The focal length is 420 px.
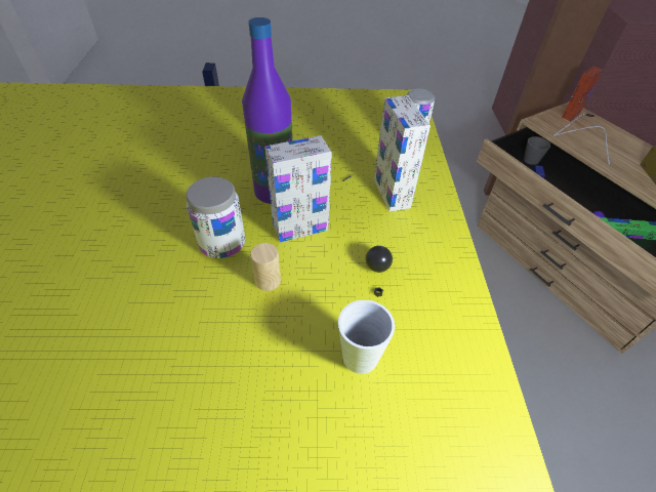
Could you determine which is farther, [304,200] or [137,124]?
[137,124]

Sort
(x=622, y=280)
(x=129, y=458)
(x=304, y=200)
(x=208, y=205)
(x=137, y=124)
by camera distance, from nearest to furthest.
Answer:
(x=129, y=458)
(x=208, y=205)
(x=304, y=200)
(x=137, y=124)
(x=622, y=280)

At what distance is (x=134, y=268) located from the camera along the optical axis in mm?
668

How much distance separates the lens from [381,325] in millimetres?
543

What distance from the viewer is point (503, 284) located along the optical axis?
1.813m

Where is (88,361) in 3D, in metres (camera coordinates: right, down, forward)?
(-0.318, 0.153, 0.563)

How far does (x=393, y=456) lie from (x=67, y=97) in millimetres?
1043

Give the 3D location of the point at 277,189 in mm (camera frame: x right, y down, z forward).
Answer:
(-75, -84, 625)

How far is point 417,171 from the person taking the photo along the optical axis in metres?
0.712

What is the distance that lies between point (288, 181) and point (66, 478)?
0.449m

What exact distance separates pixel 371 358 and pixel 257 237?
307 mm

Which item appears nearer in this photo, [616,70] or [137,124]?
[137,124]

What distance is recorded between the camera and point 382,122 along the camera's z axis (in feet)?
2.382

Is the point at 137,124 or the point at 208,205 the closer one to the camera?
the point at 208,205

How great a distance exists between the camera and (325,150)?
2.011 ft

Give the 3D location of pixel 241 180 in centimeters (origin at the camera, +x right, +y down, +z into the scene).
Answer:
(-16.7, -12.5, 81.6)

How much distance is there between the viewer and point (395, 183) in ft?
2.364

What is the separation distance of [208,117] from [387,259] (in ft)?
1.874

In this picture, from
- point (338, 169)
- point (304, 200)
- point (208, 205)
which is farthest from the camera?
point (338, 169)

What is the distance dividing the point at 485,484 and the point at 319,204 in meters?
0.436

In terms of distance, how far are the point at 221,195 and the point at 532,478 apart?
53.3 centimetres

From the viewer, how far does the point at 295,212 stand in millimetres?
674

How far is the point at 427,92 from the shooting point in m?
0.792
